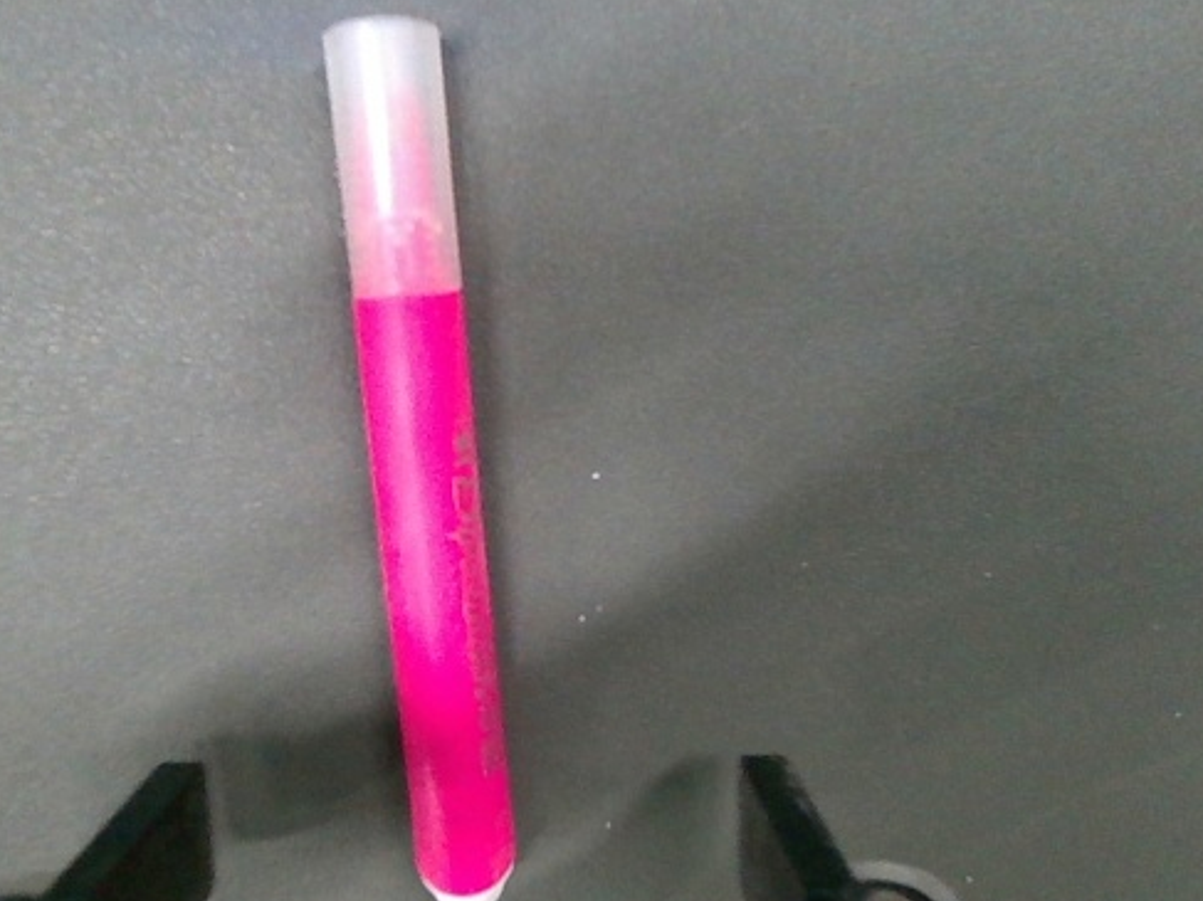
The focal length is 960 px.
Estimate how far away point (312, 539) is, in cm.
14.9
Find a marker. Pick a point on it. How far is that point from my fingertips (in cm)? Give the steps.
Where the fingertips would meet: at (478, 826), depth ≈ 16.4 cm
Marker: at (386, 60), depth ≈ 12.9 cm
Forward = object depth − fingertip depth = 12.9 − 16.4 = -3.5 cm
Right of the fingertips ≈ -1.0 cm
Down from the fingertips ≈ -11.7 cm
Straight-line distance = √(forward² + right² + down²) = √((-3.5)² + (-1.0)² + (-11.7)²) = 12.3 cm
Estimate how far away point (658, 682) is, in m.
0.159
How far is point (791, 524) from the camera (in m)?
0.155
